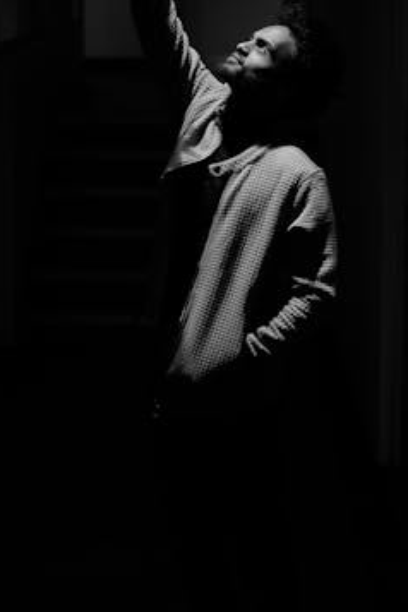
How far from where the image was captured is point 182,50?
3.40 metres

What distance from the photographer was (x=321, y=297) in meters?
3.16

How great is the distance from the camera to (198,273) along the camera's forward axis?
321 centimetres

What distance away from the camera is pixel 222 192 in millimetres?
3240

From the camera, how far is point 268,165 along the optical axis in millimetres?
3191

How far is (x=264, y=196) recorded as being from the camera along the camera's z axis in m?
3.17

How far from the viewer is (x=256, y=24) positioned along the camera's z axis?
1425 centimetres

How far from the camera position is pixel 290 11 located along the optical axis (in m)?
3.25
